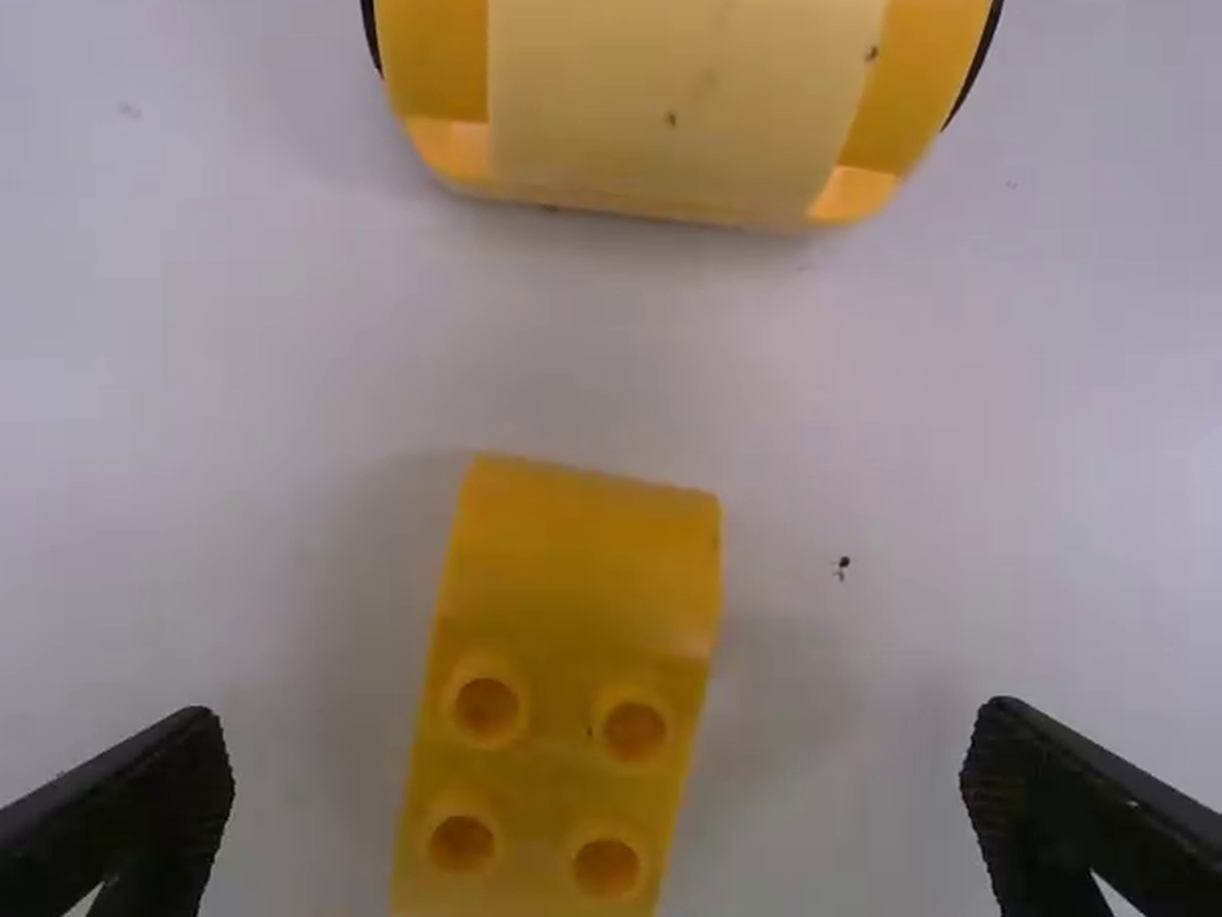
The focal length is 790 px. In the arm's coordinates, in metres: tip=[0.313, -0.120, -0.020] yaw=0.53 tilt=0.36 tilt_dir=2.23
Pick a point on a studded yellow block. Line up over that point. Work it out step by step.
Studded yellow block: pixel (569, 718)
Spot straight below the gripper: (600, 746)
Offset right in the picture ~ -0.003 m
Offset up in the picture ~ 0.007 m
Picture right, in the arm's axes = (cos(yaw), sin(yaw)) = (cos(0.53), sin(0.53)) = (0.863, 0.506)
Picture up, in the arm's axes = (-sin(yaw), cos(yaw)) = (-0.506, 0.863)
Move = offset right * picture right + offset up * picture up = -0.003 * (0.863, 0.506) + 0.007 * (-0.506, 0.863) = (-0.006, 0.005) m
Target = tip + move = (0.313, -0.120) + (-0.006, 0.005) = (0.307, -0.115) m
Distance to move = sqrt((-0.006)**2 + 0.005**2) = 0.008 m
Already lined up (within 0.02 m)? 0.008 < 0.02, so yes
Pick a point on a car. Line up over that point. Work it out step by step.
Car: pixel (680, 93)
Spot straight below the gripper: (600, 746)
Offset right in the picture ~ 0.009 m
Offset up in the picture ~ 0.068 m
Picture right, in the arm's axes = (cos(yaw), sin(yaw)) = (cos(0.53), sin(0.53)) = (0.863, 0.506)
Picture up, in the arm's axes = (-sin(yaw), cos(yaw)) = (-0.506, 0.863)
Move = offset right * picture right + offset up * picture up = 0.009 * (0.863, 0.506) + 0.068 * (-0.506, 0.863) = (-0.027, 0.063) m
Target = tip + move = (0.313, -0.120) + (-0.027, 0.063) = (0.286, -0.057) m
Distance to move = sqrt((-0.027)**2 + 0.063**2) = 0.069 m
Already lined up (within 0.02 m)? 0.069 >= 0.02, so no
